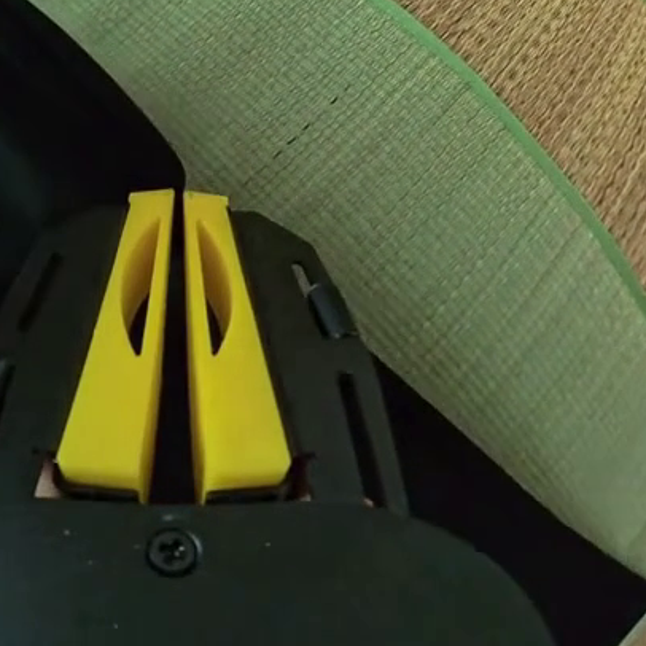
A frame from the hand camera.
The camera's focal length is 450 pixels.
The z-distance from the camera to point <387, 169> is 13.8 in.
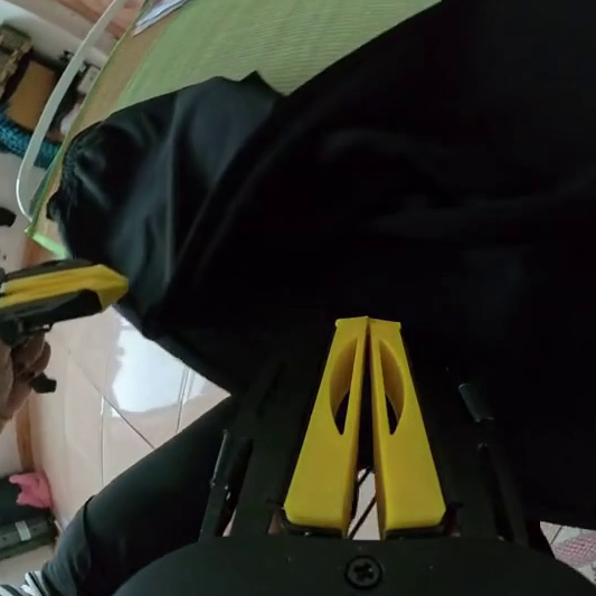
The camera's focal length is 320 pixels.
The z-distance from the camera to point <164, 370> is 51.0 in.
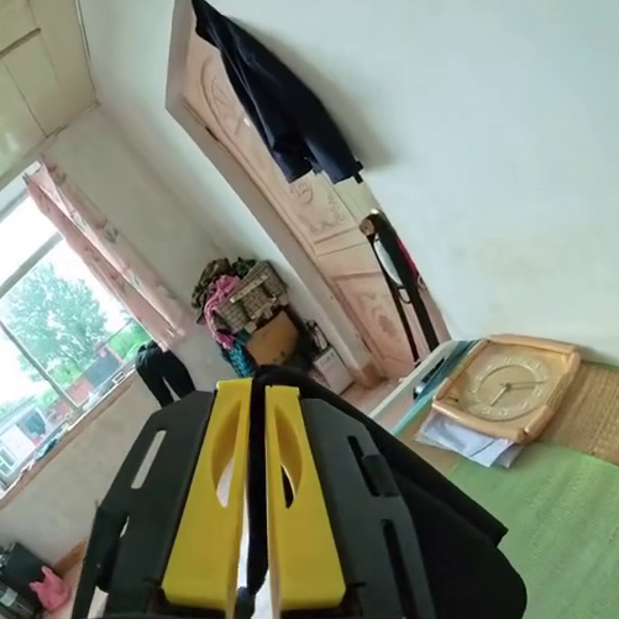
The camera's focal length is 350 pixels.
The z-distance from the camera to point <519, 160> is 28.3 in.
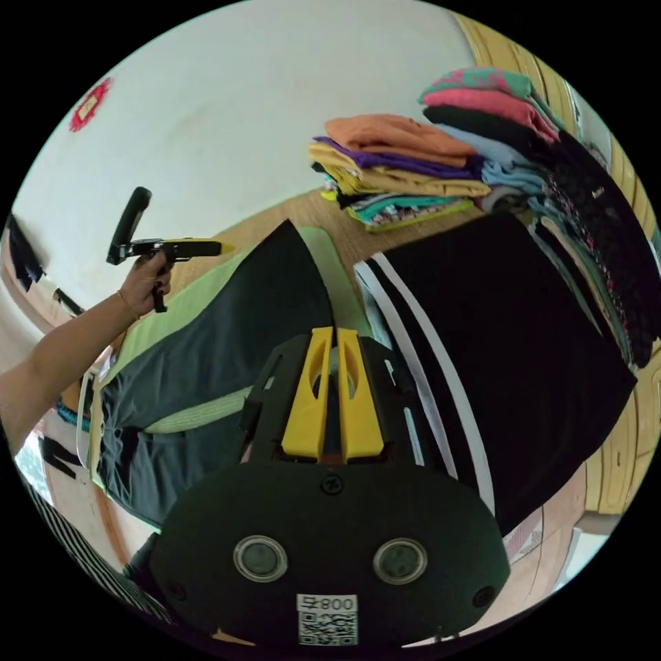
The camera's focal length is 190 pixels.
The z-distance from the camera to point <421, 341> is 6.1 in.
